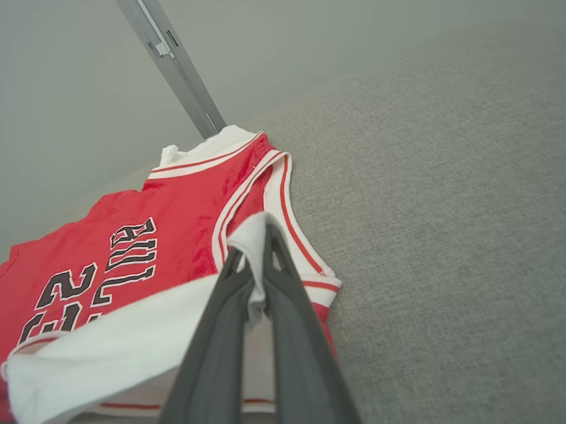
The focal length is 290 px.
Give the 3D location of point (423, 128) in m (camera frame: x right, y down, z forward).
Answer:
(0.114, -0.069, 0.253)

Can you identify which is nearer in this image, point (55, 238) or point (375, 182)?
point (375, 182)

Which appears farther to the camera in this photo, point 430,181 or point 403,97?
point 403,97

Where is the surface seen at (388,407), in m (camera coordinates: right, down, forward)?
(0.047, 0.088, 0.136)

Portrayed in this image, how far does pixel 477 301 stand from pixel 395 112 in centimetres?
19.0

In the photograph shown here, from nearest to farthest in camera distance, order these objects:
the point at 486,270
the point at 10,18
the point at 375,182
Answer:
the point at 486,270, the point at 375,182, the point at 10,18

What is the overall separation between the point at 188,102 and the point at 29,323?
0.584 meters

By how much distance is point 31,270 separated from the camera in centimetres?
32.7

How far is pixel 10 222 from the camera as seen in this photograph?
2.847 ft

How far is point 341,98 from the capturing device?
34.9cm

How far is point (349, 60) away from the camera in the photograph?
0.679 m

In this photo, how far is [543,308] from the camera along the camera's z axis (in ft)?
0.467

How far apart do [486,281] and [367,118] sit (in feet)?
0.606

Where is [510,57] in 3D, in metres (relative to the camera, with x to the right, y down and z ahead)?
(0.214, -0.146, 0.290)

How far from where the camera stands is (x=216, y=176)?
0.993 feet

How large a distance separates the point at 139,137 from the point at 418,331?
779 millimetres

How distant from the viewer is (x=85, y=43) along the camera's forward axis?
22.87 inches

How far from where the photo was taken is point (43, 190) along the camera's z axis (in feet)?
2.634

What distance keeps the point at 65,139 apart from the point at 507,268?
916 millimetres

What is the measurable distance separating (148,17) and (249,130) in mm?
425

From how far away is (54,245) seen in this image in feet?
1.122

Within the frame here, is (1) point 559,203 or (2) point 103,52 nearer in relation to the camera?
(1) point 559,203

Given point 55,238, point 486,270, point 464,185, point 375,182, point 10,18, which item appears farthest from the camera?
point 10,18
